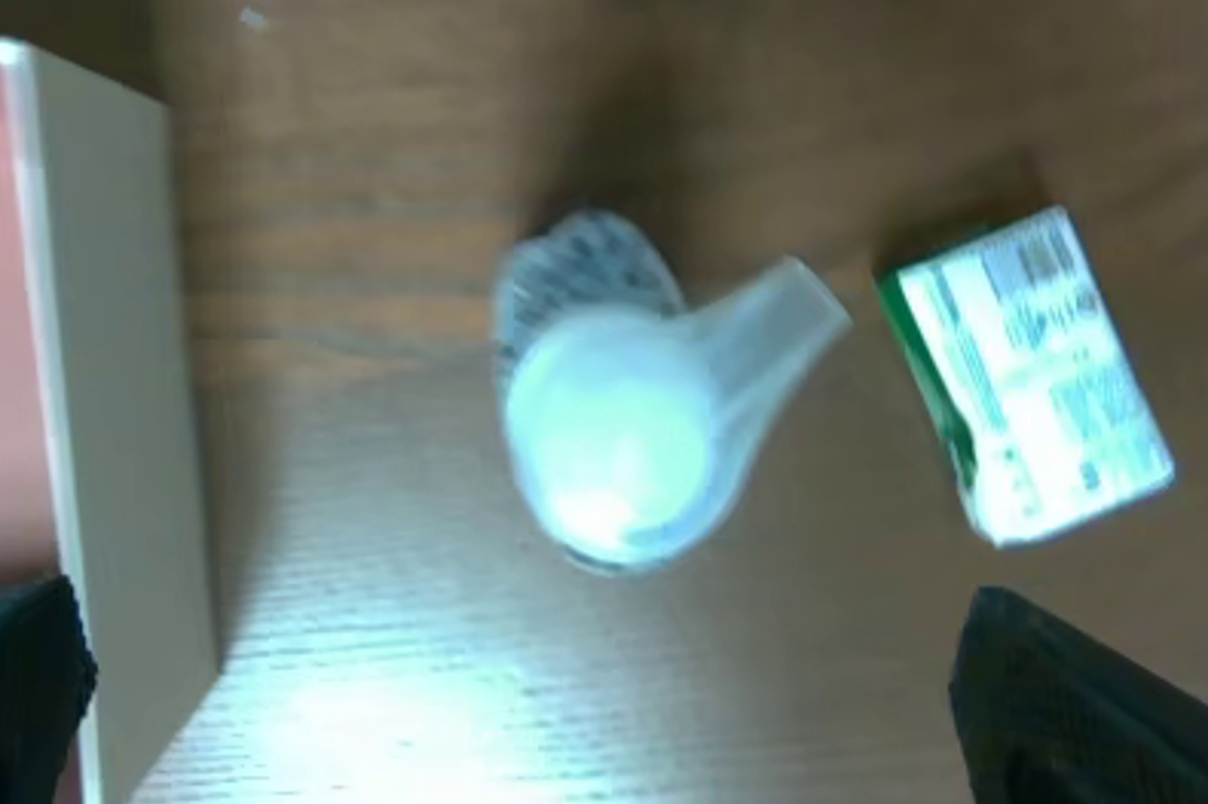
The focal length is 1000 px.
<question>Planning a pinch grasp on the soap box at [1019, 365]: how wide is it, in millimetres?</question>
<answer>57 millimeters</answer>
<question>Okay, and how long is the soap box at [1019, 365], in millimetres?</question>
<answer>86 millimeters</answer>
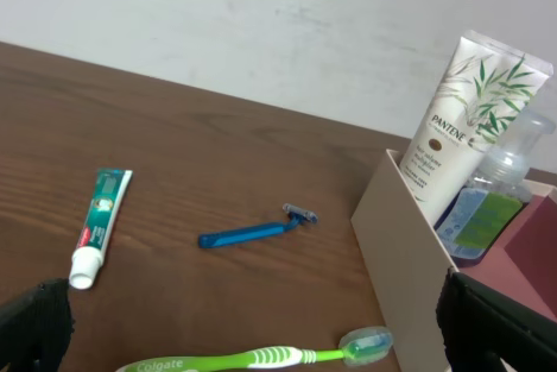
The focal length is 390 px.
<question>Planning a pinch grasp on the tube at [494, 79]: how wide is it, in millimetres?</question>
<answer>56 millimeters</answer>
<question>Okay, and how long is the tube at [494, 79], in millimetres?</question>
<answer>125 millimeters</answer>
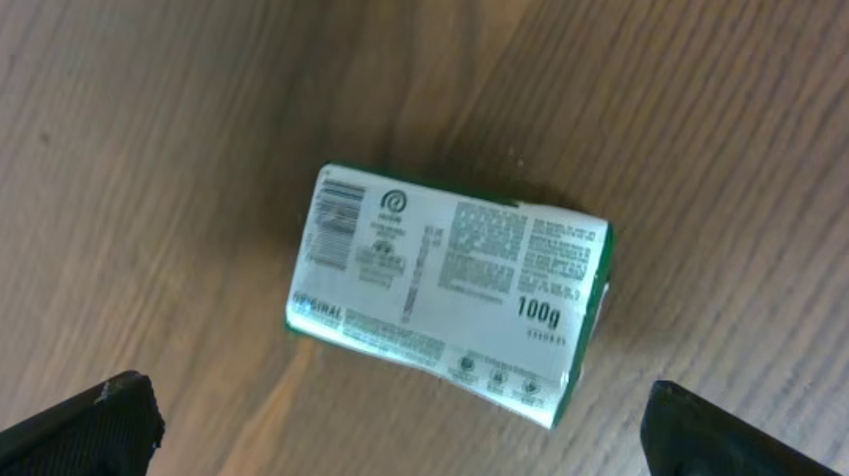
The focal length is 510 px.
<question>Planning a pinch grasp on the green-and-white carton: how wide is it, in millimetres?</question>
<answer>49 millimeters</answer>
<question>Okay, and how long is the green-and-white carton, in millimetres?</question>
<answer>87 millimeters</answer>
